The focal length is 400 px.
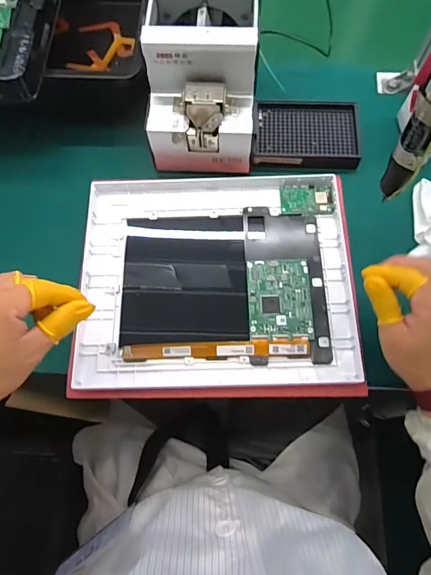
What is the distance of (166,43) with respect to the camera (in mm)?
421

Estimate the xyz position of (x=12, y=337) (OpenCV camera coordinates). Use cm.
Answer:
(-14.8, 3.6, 29.4)

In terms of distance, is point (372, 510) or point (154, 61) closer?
point (154, 61)

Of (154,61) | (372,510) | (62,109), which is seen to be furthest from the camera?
(372,510)

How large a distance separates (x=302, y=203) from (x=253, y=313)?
0.156 metres

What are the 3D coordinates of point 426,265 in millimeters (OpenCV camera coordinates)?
(191, -20, 363)

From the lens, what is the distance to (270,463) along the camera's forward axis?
21.30 inches

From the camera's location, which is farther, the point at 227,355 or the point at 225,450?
the point at 225,450

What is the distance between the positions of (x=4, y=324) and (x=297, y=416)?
471 millimetres

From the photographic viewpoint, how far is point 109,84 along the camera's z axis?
0.736m

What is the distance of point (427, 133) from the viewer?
1.120ft

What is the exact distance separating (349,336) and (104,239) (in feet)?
1.002

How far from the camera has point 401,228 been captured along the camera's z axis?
505mm

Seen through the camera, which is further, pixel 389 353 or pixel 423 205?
pixel 423 205

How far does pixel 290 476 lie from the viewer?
518 mm

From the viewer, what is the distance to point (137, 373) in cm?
43.7

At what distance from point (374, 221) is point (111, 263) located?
0.344 m

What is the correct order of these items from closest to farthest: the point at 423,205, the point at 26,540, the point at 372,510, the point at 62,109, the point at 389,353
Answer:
the point at 389,353 < the point at 423,205 < the point at 62,109 < the point at 26,540 < the point at 372,510

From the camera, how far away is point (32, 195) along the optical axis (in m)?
0.686

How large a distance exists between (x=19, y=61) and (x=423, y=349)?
1.647 feet

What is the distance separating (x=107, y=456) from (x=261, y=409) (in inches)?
9.62

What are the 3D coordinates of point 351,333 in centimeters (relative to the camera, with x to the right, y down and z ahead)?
(14.8, 5.0, 43.8)

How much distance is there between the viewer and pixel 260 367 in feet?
1.437
